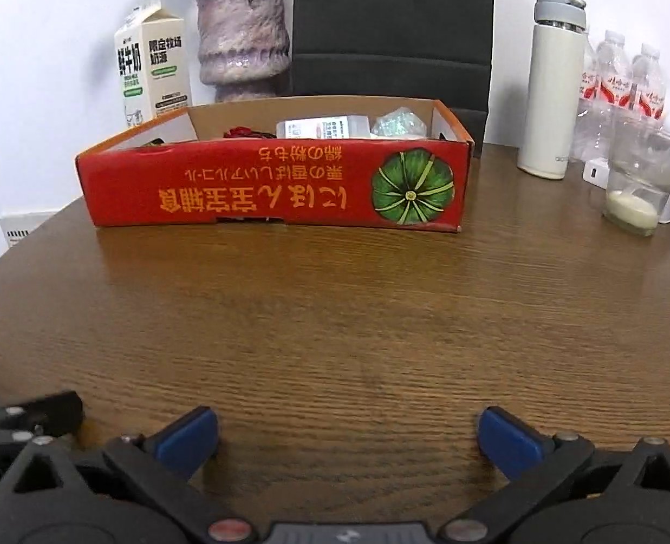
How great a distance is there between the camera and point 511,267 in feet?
0.82

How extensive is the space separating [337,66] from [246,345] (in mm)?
407

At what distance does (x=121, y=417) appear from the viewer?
15.1 cm

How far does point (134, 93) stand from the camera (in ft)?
1.44

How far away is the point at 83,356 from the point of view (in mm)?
183

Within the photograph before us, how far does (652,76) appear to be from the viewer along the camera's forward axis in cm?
40.7

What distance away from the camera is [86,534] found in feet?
0.14

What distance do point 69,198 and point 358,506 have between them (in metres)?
0.97

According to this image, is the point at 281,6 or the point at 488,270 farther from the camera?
the point at 281,6

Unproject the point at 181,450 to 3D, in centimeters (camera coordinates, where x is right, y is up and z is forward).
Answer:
(-4.3, -4.8, 9.7)

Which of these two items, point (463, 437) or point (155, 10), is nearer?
point (463, 437)

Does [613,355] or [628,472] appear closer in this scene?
[628,472]

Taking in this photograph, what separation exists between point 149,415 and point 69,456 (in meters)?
0.09

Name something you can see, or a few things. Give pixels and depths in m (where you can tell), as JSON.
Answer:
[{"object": "desk", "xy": [348, 316], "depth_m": 0.207}, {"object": "glass cup", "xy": [641, 186]}]

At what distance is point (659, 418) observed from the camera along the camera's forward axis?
0.14 meters

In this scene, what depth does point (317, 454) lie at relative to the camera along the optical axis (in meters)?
0.14

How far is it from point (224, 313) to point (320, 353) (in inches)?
2.44

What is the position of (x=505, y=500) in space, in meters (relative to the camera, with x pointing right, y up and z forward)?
(0.030, -0.040, 0.059)
